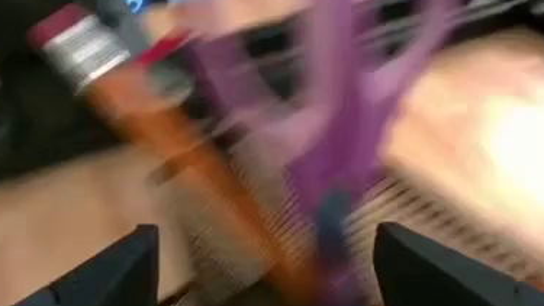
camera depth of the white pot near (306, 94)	not found
camera-to-purple-handled scissors near (330, 99) distance	117mm
